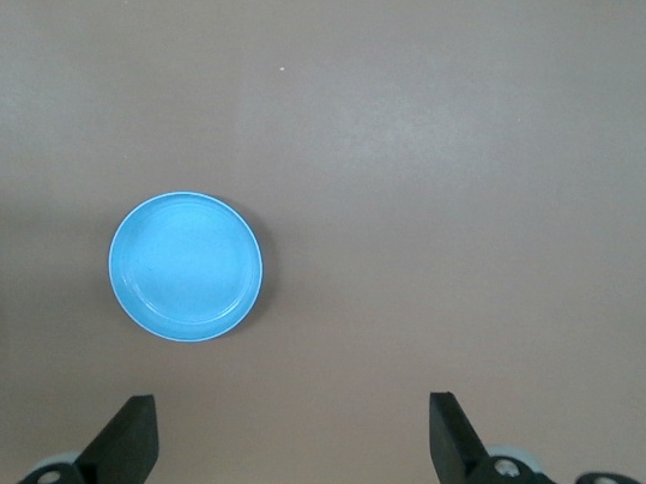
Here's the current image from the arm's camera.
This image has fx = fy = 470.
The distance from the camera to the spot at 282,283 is 62.6cm.
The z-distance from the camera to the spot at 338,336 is 63.8cm.
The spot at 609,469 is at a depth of 67.4cm.
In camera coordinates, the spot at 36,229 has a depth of 61.1cm.
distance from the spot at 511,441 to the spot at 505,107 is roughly 46.8cm
